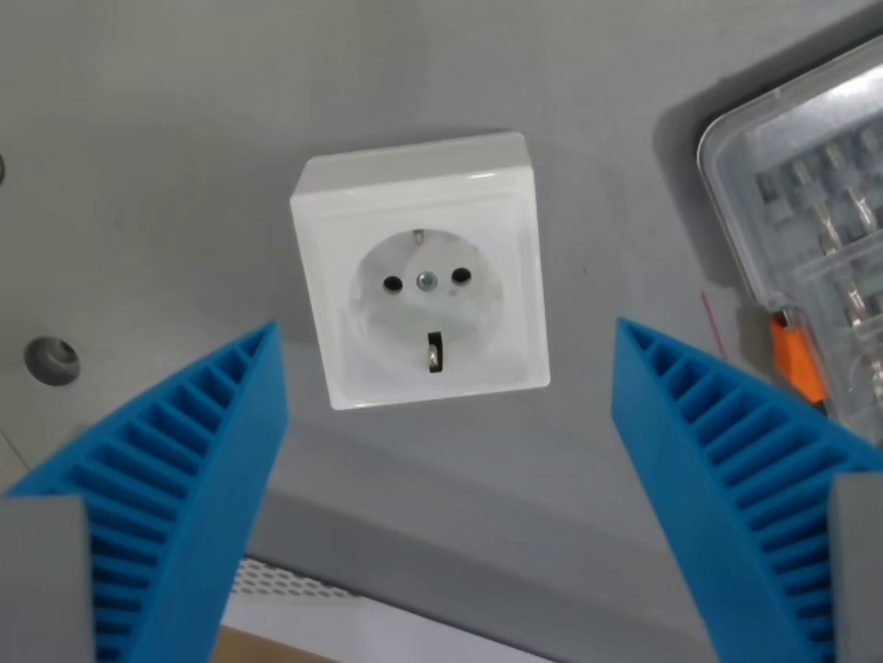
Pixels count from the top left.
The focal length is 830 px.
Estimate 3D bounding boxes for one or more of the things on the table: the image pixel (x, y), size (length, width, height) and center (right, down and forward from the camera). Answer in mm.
- white power socket: [422, 263], [60, 59, 50], [-4, -19, 234] mm

